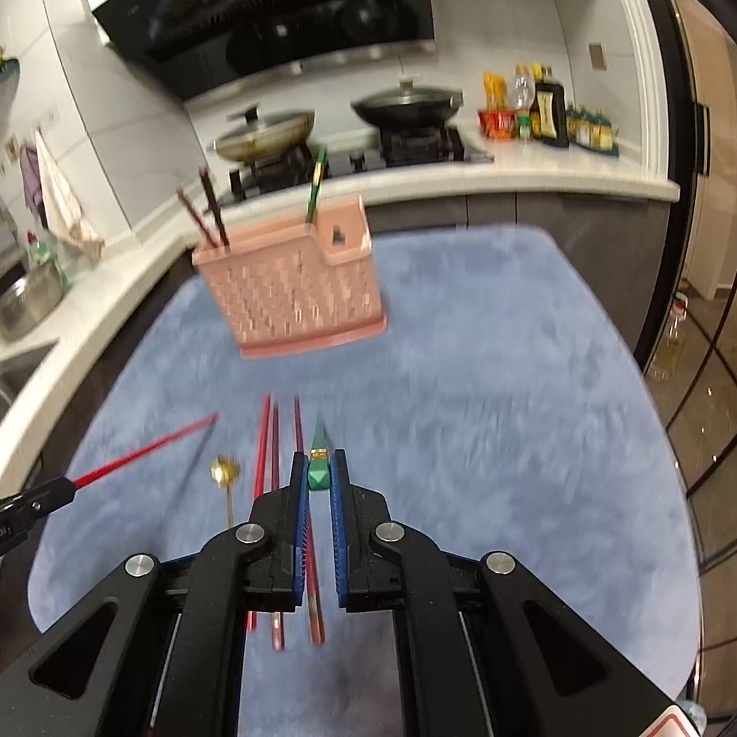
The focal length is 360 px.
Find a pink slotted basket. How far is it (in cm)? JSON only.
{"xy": [290, 289], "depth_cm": 36.6}
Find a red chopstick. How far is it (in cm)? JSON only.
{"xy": [210, 419], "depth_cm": 38.4}
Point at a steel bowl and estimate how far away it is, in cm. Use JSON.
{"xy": [29, 301], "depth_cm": 65.1}
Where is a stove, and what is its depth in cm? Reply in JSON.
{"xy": [422, 146], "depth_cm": 79.7}
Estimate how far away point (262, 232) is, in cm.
38.4
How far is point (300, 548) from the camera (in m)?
0.074
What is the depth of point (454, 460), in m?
0.275
